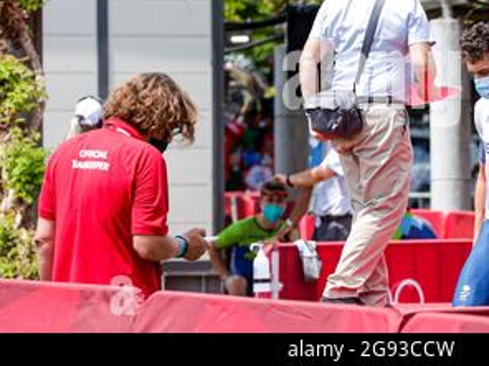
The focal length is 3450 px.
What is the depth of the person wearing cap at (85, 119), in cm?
2152.1
